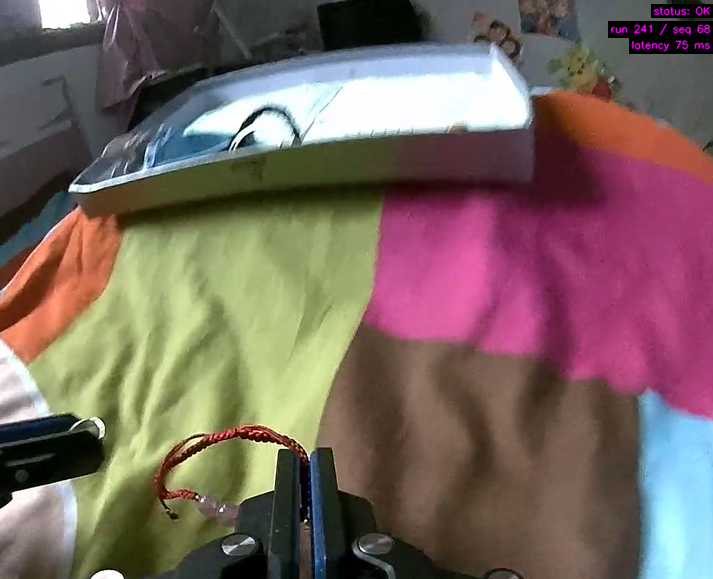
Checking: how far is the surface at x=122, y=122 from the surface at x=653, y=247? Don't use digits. One hundred thirty-nine centimetres.
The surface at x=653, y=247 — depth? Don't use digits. Nineteen centimetres.
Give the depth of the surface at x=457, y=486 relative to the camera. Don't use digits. Fourteen centimetres.
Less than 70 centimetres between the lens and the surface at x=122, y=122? No.
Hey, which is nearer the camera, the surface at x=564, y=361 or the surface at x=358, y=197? The surface at x=564, y=361.
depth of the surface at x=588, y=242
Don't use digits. Twenty centimetres.
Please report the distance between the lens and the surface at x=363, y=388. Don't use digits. Eighteen centimetres.
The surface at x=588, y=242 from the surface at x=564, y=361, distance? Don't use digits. Seven centimetres.
